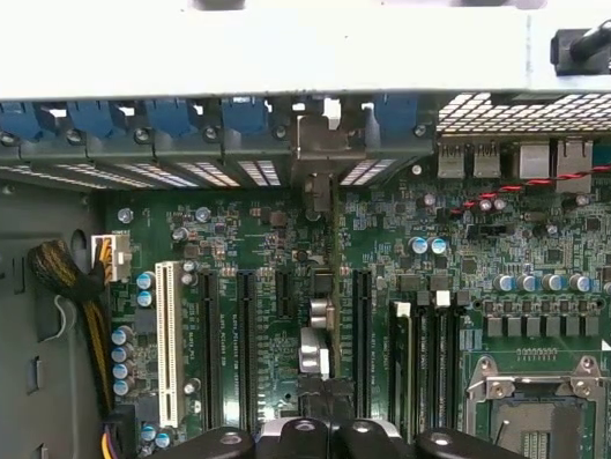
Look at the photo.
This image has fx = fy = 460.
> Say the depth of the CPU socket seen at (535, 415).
About 0.242 metres.
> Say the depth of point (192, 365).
About 0.241 metres.
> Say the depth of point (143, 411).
About 0.237 metres.
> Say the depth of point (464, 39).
About 0.094 metres.
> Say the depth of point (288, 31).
About 0.094 metres.
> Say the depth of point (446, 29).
About 0.094 metres.
